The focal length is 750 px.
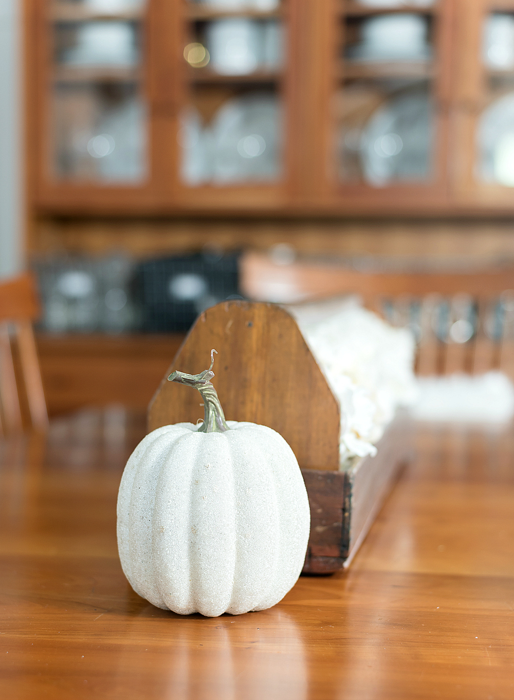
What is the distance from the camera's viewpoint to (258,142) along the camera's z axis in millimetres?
2547

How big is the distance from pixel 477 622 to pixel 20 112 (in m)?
2.62

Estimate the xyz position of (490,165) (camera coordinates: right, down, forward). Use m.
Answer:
(0.76, -0.60, 2.45)

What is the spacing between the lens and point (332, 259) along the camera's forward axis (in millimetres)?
2564

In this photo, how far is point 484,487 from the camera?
832 mm

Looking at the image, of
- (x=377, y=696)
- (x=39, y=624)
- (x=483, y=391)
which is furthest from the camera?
(x=483, y=391)

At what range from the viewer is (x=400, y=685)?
372mm

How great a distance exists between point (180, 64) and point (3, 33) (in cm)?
74

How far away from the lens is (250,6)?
8.15 feet

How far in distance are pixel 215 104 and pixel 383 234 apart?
0.76 metres

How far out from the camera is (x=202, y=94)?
2.58m

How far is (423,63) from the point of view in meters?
2.45

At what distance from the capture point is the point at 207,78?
2555 mm

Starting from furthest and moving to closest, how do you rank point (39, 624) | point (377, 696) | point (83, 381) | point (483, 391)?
1. point (83, 381)
2. point (483, 391)
3. point (39, 624)
4. point (377, 696)

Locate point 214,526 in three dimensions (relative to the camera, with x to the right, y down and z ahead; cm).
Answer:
(-2, 10, 43)

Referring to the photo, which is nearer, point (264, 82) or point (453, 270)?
point (453, 270)

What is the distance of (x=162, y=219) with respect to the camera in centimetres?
279

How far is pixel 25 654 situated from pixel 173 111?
2335 millimetres

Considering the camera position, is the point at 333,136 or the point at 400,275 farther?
the point at 333,136

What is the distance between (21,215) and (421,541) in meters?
2.42

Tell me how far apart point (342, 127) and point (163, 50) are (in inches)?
25.7

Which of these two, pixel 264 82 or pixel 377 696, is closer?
pixel 377 696

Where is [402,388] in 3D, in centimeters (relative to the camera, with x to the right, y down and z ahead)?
(15, 4, 79)
